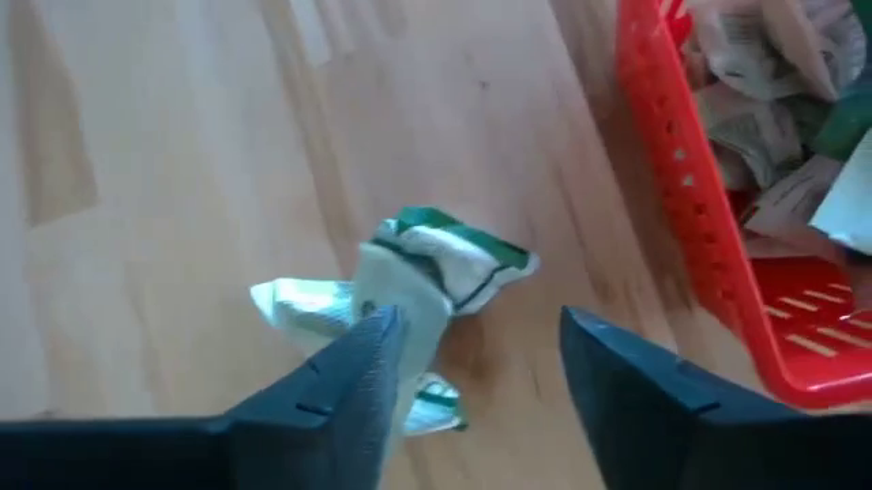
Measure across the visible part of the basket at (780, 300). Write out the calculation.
Physical size ≈ 11.3 cm
Edge pixels: (617, 34), (844, 403)
Apparent size = sqrt((844 - 617)^2 + (403 - 34)^2) = 433 px
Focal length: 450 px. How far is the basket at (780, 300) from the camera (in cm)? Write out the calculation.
Distance from the camera = focal length * physical size / apparent size = 450 * 11.3 / 433 = 11.7 cm
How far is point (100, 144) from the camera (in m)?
0.17
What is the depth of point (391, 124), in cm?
15.6
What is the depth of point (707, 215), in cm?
9.6
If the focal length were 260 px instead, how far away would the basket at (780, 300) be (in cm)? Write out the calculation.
Distance from the camera = focal length * physical size / apparent size = 260 * 11.3 / 433 = 6.8 cm
